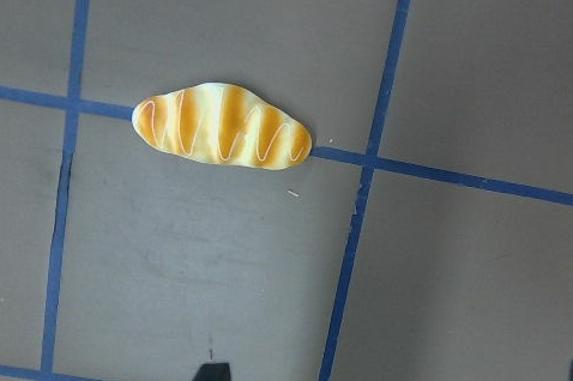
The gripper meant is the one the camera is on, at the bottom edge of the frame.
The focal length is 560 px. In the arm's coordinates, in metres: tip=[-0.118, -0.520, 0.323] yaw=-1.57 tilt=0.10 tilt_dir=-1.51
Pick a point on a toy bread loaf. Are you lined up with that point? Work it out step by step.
Toy bread loaf: pixel (218, 124)
Spot straight below the gripper: (346, 210)
Error right in the image ≈ -0.094 m
Error up in the image ≈ 0.073 m
Image right, in the arm's axes = (cos(yaw), sin(yaw)) = (cos(-1.57), sin(-1.57)) = (0.001, -1.000)
Image up, in the arm's axes = (-sin(yaw), cos(yaw)) = (1.000, 0.001)
Move = error right × image right + error up × image up = -0.094 × (0.001, -1.000) + 0.073 × (1.000, 0.001) = (0.073, 0.094) m
New position = tip + move = (-0.118, -0.520) + (0.073, 0.094) = (-0.045, -0.426) m
Distance to move = √(0.073² + 0.094²) = 0.119 m
Lined up (within 0.02 m)? 0.119 ≥ 0.02, so no
